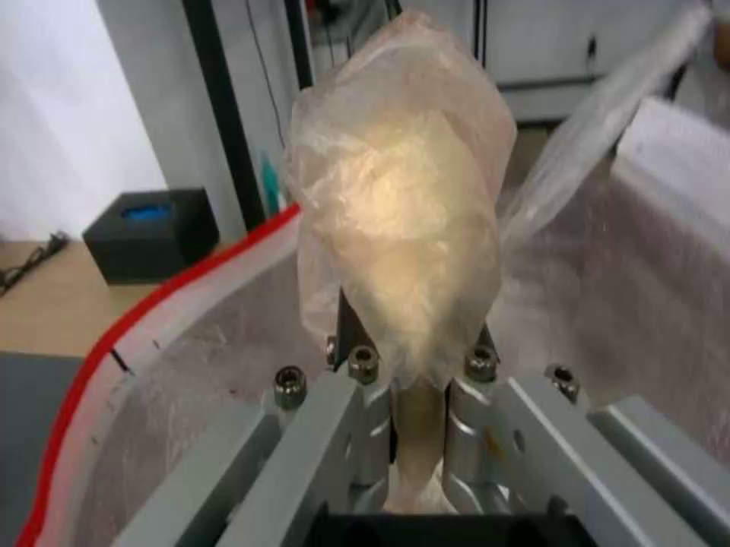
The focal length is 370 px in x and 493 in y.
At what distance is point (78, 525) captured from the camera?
0.585 ft

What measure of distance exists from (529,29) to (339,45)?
150.2 centimetres

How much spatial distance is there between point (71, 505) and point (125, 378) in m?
0.051

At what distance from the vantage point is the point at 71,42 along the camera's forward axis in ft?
2.062

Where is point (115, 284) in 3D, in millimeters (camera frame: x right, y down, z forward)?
(-489, 15, 731)

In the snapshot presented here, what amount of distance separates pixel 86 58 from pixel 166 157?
0.560ft

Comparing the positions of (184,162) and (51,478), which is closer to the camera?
(51,478)

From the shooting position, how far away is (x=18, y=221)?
2.892 ft

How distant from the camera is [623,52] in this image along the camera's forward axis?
240.4 centimetres

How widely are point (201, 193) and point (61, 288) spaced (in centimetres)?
33.4

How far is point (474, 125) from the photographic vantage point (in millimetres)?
100

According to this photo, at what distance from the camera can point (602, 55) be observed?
245.1 centimetres

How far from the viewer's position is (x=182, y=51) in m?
0.767

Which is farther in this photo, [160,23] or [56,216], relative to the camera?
[56,216]

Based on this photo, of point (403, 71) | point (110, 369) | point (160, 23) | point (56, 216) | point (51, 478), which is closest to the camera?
point (403, 71)

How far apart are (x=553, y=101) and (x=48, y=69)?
9.215 ft

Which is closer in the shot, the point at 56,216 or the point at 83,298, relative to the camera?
the point at 83,298

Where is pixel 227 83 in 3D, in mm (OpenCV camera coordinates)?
(-278, -291, 756)

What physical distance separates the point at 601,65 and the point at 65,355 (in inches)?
118.82

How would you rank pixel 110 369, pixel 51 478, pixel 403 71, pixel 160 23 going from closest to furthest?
pixel 403 71 < pixel 51 478 < pixel 110 369 < pixel 160 23

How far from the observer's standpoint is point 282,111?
1189mm

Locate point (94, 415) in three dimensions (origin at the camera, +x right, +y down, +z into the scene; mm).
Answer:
(-142, 56, 196)

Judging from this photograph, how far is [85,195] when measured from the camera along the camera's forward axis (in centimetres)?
80.2
